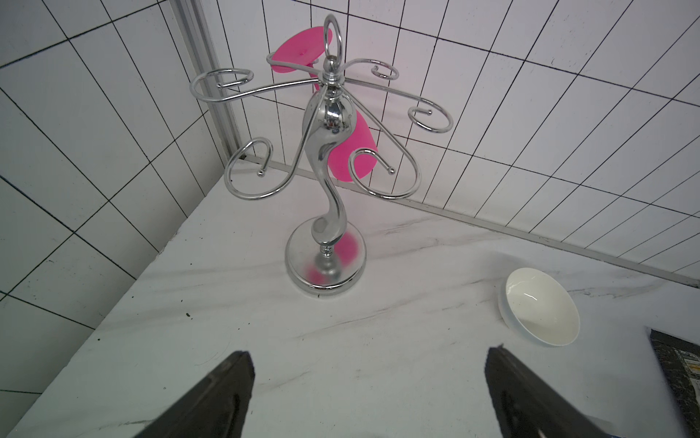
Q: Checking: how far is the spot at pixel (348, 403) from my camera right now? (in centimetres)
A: ~33.5 centimetres.
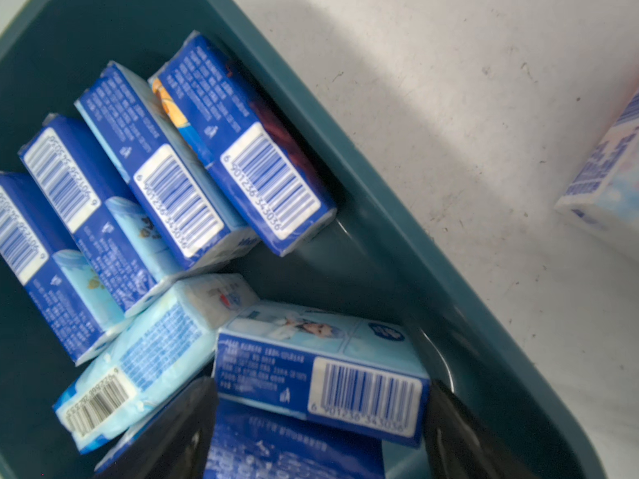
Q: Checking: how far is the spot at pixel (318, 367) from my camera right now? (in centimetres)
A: ~9.2 centimetres.
